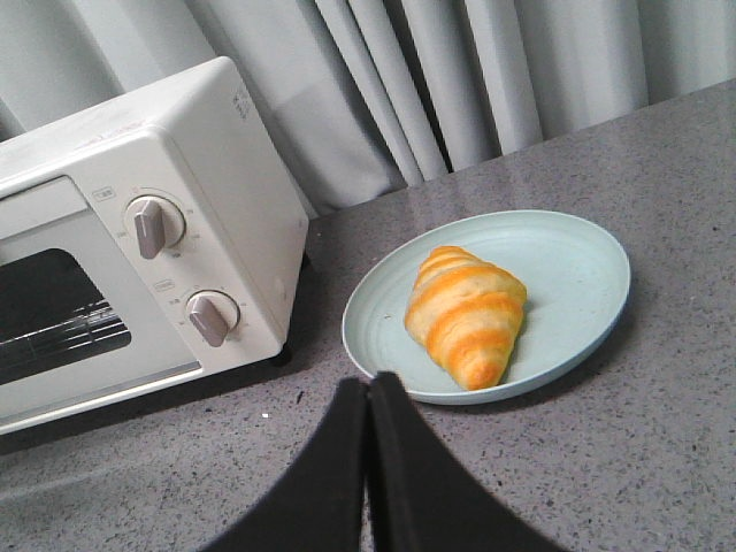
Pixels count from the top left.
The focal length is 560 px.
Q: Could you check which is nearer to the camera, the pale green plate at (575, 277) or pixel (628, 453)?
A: pixel (628, 453)
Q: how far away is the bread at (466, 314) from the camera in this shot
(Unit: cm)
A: 35.5
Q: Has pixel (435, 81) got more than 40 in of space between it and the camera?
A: nope
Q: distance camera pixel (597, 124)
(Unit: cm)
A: 60.7
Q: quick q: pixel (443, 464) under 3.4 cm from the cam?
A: nope
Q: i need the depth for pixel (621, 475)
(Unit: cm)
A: 27.5
